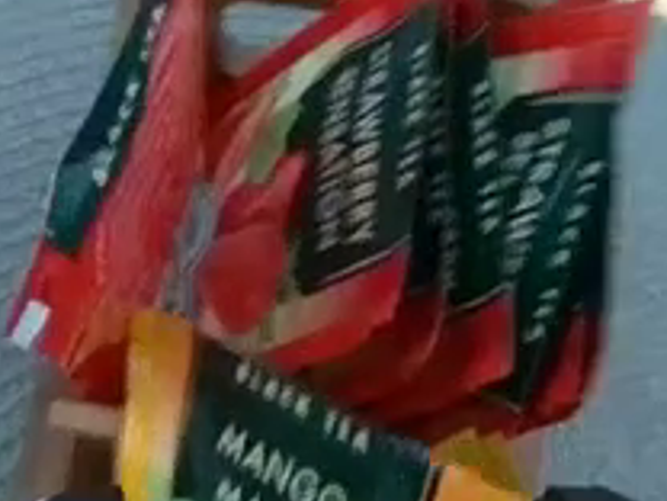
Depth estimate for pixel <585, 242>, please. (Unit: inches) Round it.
5 in
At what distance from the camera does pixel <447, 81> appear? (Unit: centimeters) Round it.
15 cm
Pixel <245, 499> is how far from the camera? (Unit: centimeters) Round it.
13 cm
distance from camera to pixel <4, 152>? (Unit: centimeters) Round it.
22 cm
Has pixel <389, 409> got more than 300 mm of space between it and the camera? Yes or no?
No
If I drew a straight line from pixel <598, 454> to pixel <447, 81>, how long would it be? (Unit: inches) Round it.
4 in
